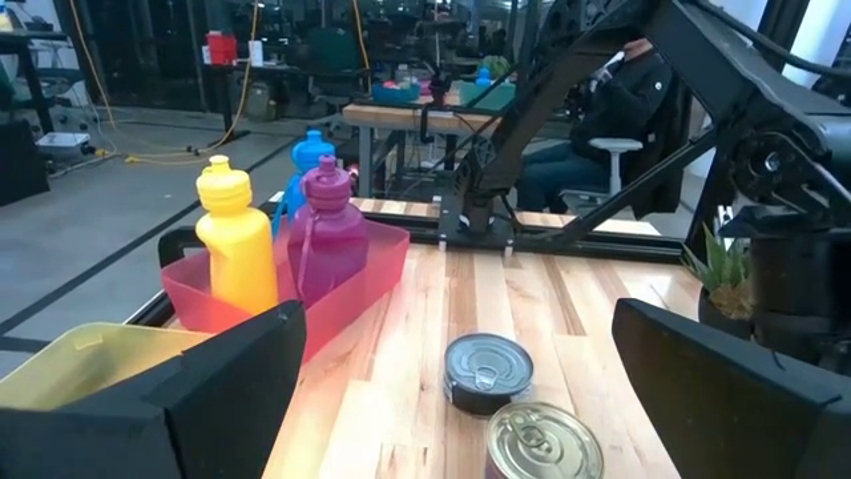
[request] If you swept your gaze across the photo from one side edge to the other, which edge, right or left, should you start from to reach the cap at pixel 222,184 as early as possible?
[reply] Left
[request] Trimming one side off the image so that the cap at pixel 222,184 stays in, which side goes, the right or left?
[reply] Right
